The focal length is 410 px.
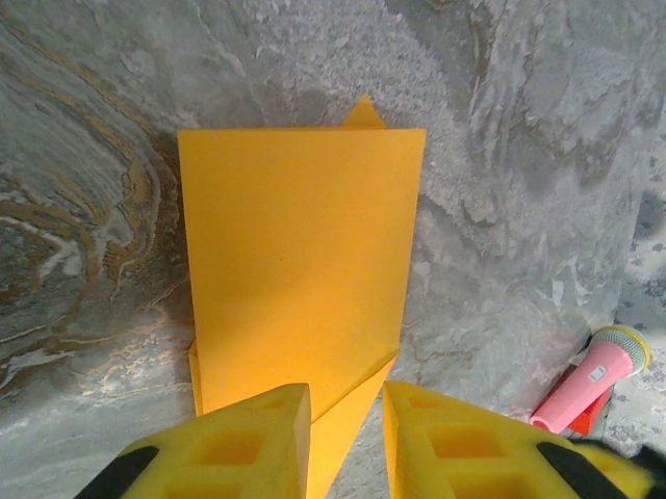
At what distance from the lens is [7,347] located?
3.35 inches

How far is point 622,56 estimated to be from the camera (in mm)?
316

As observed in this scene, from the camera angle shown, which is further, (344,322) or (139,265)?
(344,322)

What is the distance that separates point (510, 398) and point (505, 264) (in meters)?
0.122

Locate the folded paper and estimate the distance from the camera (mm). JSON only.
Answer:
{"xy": [302, 250], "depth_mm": 131}

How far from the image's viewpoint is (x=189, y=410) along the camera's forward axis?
119mm

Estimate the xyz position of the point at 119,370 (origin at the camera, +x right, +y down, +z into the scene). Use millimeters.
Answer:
(-55, 30, 102)

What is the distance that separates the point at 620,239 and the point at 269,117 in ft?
1.507

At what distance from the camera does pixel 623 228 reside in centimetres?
43.4

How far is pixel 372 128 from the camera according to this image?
0.142 metres

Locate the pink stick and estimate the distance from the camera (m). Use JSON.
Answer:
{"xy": [589, 378], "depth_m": 0.373}

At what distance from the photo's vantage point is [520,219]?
0.816 feet

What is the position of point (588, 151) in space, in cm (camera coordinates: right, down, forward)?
(19.0, -7.5, 30.7)

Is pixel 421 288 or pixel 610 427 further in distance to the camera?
pixel 610 427

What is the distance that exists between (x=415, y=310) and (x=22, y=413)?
0.478 ft

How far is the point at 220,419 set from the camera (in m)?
0.072

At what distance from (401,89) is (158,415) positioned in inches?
5.27

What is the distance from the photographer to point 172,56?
3.74 inches

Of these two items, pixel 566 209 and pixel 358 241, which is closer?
pixel 358 241
